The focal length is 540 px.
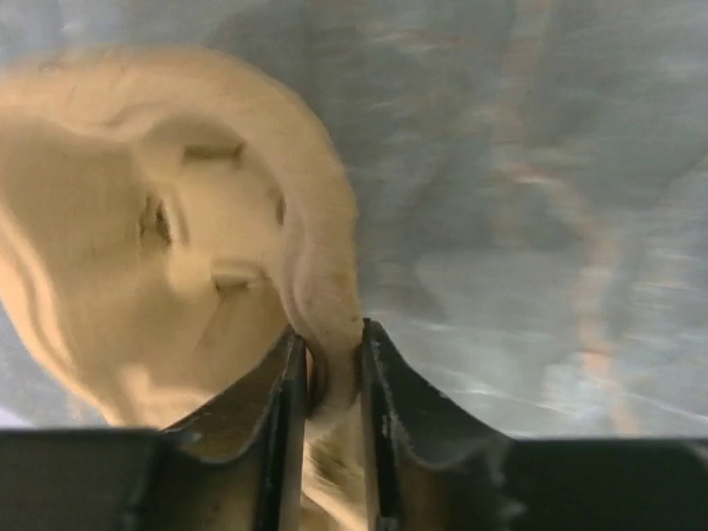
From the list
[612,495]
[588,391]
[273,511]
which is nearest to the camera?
[612,495]

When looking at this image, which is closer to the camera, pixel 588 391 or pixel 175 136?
pixel 175 136

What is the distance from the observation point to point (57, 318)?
0.146 meters

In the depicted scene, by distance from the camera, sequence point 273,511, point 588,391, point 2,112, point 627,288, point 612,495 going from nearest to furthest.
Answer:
point 612,495
point 273,511
point 2,112
point 627,288
point 588,391

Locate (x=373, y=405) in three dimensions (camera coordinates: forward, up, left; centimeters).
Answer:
(9.5, -2.5, -0.3)

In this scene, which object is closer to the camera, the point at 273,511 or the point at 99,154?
the point at 273,511

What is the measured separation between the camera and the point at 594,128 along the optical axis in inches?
5.14

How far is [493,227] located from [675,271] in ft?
0.155

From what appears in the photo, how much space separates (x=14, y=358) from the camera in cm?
29.7

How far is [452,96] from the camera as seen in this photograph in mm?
139

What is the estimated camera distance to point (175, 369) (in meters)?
0.163

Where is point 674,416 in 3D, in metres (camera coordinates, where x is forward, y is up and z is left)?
(0.161, -0.045, -0.095)

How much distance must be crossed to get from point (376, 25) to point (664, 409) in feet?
0.452

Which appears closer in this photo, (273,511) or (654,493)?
(654,493)

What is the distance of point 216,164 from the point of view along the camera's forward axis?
0.481 feet

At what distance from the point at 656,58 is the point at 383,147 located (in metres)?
0.068

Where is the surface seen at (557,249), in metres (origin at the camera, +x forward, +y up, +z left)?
(0.149, 0.004, -0.056)

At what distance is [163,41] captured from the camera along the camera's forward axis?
0.162 meters

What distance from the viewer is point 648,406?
163 millimetres

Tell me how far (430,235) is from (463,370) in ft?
0.167

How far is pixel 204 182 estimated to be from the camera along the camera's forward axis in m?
0.152

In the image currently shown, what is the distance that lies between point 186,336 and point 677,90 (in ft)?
0.481

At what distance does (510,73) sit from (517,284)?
2.35 inches
